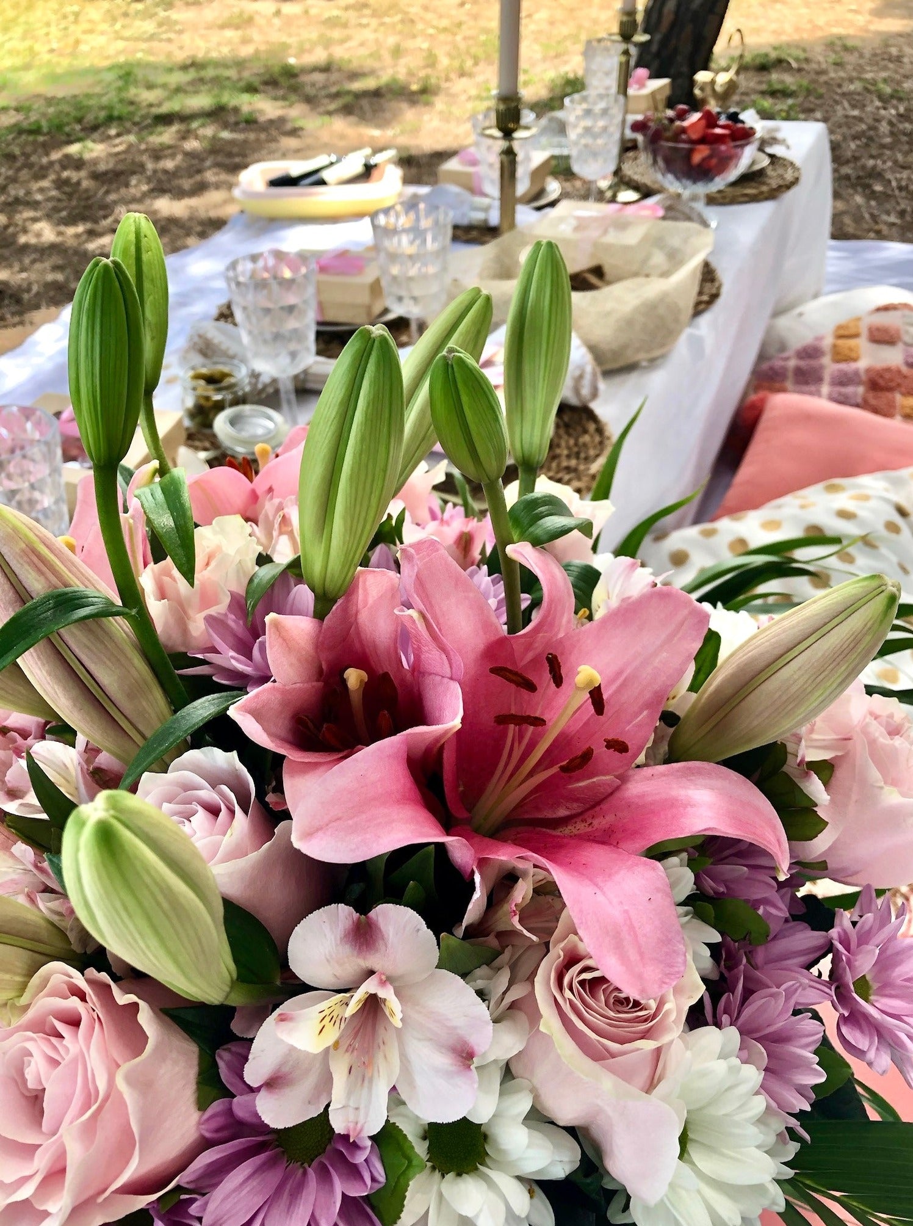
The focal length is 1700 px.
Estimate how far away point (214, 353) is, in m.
1.719
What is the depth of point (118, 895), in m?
0.805
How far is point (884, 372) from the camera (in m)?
2.376
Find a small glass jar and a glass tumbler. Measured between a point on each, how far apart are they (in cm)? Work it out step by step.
Small glass jar: pixel (249, 429), depth ≈ 160.1 cm
Glass tumbler: pixel (276, 315), depth ≈ 160.3 cm
Gap across the image ≈ 11.0 cm
Depth gap = 160.3 − 160.1 = 0.2 cm
Distance = √(gap across the image² + depth gap²) = √(11.0² + 0.2²) = 11.0 cm
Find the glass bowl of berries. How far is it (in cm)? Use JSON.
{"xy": [696, 154], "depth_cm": 225.1}
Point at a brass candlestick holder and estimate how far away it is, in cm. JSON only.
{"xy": [509, 154], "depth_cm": 192.7}
